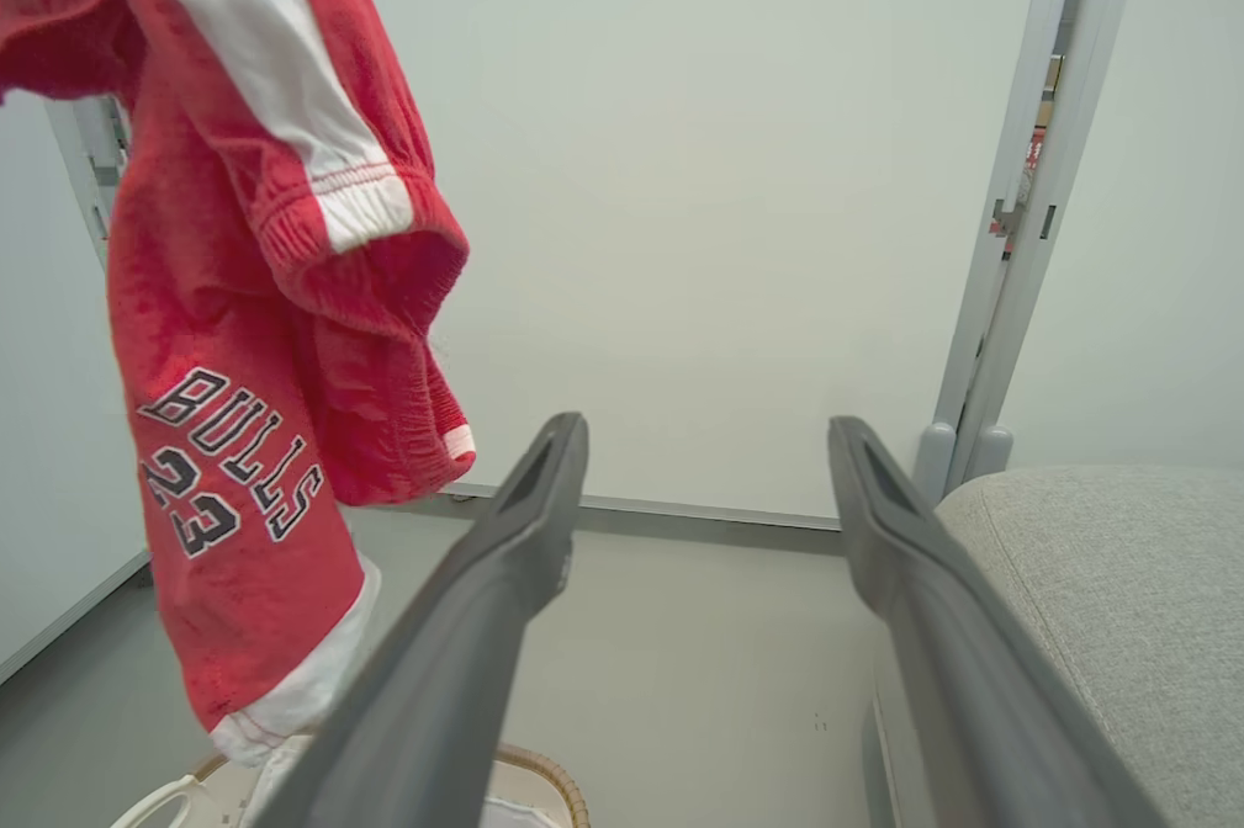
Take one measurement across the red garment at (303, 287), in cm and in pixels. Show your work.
Physical size: about 10.8 cm
Edges: (115, 353), (463, 232)
Apparent size = sqrt((463 - 115)^2 + (353 - 232)^2) = 368 px
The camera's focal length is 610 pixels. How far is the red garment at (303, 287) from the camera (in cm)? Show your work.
Distance = focal length * physical size / apparent size = 610 * 10.8 / 368 = 17.9 cm
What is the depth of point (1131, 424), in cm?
71.1
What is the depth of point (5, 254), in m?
0.53
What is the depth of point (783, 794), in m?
0.56
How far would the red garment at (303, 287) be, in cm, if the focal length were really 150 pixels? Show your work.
Distance = focal length * physical size / apparent size = 150 * 10.8 / 368 = 4.4 cm
